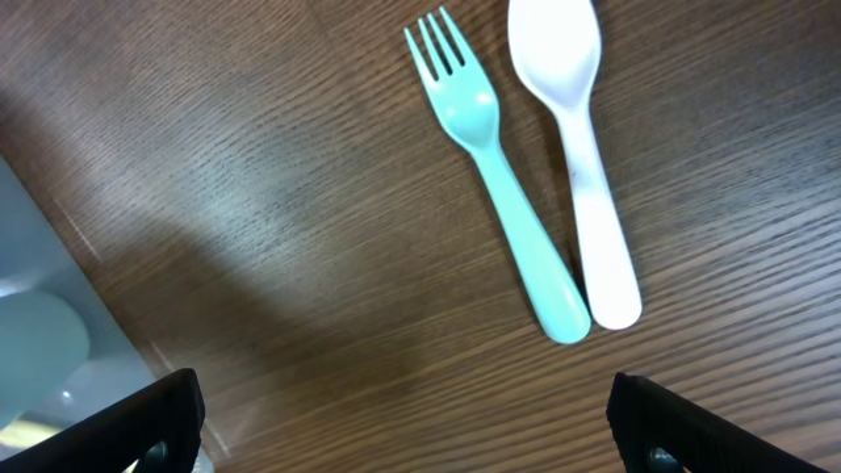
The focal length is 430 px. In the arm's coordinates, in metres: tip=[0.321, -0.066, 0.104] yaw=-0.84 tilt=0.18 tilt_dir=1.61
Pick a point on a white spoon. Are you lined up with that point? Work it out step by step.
White spoon: pixel (553, 26)
Where the gripper would land: (451, 233)
Gap right in the picture ~ 0.038 m
Gap up in the picture ~ 0.088 m
Picture right, in the arm's axes = (cos(yaw), sin(yaw)) = (cos(-0.84), sin(-0.84)) = (0.667, -0.745)
Picture up, in the arm's axes = (-sin(yaw), cos(yaw)) = (0.745, 0.667)
Move = gap right * picture right + gap up * picture up = 0.038 * (0.667, -0.745) + 0.088 * (0.745, 0.667) = (0.091, 0.030) m
Target = tip + move = (0.321, -0.066) + (0.091, 0.030) = (0.412, -0.036) m
Length of the move = sqrt(0.091**2 + 0.030**2) = 0.096 m
Lined up (within 0.02 m)? 0.096 >= 0.02, so no
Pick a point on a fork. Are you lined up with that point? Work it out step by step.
Fork: pixel (460, 91)
Where the gripper would land: (451, 233)
Gap right in the picture ~ 0.003 m
Gap up in the picture ~ 0.065 m
Picture right, in the arm's axes = (cos(yaw), sin(yaw)) = (cos(-0.84), sin(-0.84)) = (0.667, -0.745)
Picture up, in the arm's axes = (-sin(yaw), cos(yaw)) = (0.745, 0.667)
Move = gap right * picture right + gap up * picture up = 0.003 * (0.667, -0.745) + 0.065 * (0.745, 0.667) = (0.050, 0.041) m
Target = tip + move = (0.321, -0.066) + (0.050, 0.041) = (0.371, -0.025) m
Length of the move = sqrt(0.050**2 + 0.041**2) = 0.065 m
Lined up (within 0.02 m)? 0.065 >= 0.02, so no
